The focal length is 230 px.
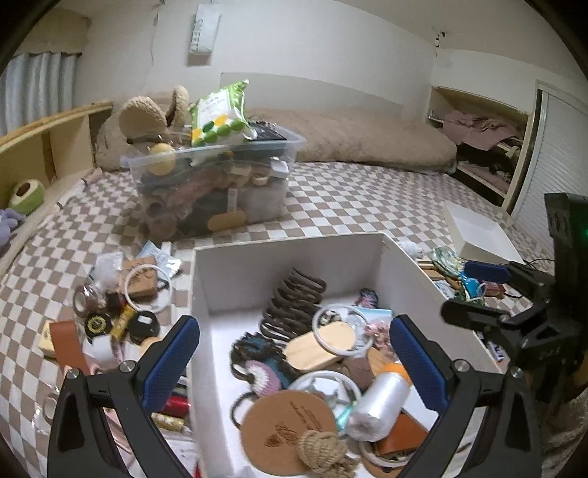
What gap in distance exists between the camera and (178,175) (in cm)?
37.5

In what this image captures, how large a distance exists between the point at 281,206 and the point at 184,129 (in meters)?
0.29

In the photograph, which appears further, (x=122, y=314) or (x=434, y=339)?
(x=122, y=314)

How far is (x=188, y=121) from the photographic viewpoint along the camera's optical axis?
0.36 metres

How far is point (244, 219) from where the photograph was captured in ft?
1.69

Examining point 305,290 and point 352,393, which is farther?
point 305,290

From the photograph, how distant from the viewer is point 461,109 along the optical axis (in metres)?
1.21

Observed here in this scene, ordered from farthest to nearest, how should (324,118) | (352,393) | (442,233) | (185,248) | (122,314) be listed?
(324,118) → (442,233) → (185,248) → (122,314) → (352,393)

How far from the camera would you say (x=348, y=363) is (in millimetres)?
223

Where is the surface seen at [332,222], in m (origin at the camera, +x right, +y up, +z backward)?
(0.096, 0.043, -0.569)

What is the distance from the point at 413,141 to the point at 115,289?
53.80 inches

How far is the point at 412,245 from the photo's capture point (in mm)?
446

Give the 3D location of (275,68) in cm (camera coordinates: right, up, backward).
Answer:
(-9.5, 90.8, -96.0)

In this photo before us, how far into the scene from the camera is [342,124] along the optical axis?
97.5cm

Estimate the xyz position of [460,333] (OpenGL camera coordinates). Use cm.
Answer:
(18.3, -10.0, -18.4)

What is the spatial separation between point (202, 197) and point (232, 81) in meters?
0.90

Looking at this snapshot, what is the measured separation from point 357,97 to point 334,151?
0.54m

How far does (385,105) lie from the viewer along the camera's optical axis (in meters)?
1.22

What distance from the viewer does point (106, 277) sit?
0.904ft

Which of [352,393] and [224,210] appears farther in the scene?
[224,210]

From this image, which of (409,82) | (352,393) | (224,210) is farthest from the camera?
(409,82)

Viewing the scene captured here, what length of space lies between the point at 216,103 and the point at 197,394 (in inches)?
17.67

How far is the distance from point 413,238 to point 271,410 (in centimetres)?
54.4
